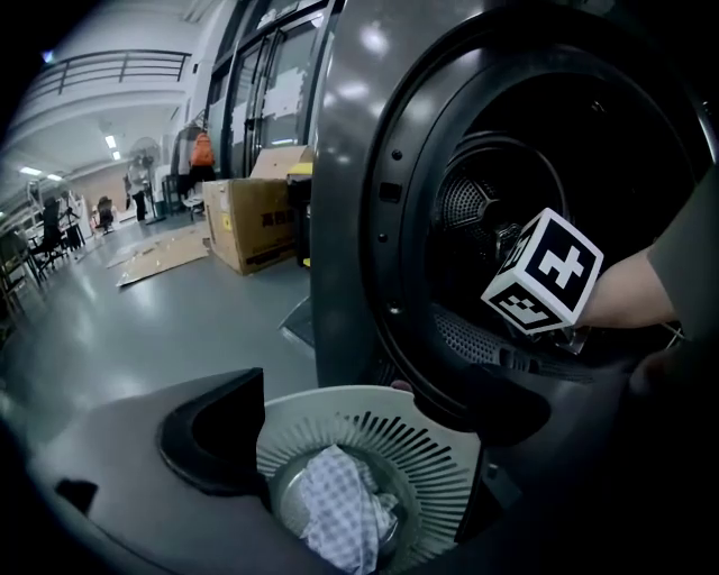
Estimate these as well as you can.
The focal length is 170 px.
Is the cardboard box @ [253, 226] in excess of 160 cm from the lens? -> no
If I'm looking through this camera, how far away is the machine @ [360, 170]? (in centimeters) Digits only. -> 12.5
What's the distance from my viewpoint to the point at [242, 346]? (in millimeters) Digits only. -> 471
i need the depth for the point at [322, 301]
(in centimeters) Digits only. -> 21.5
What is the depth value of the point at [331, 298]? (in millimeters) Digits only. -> 204
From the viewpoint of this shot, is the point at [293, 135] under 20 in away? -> no
